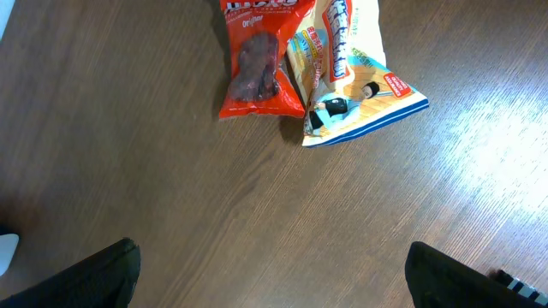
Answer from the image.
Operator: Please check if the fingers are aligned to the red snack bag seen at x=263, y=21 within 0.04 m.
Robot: no
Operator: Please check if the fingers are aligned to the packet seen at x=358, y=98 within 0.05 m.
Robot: no
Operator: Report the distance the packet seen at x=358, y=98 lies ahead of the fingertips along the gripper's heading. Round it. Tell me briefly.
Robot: 0.22 m.
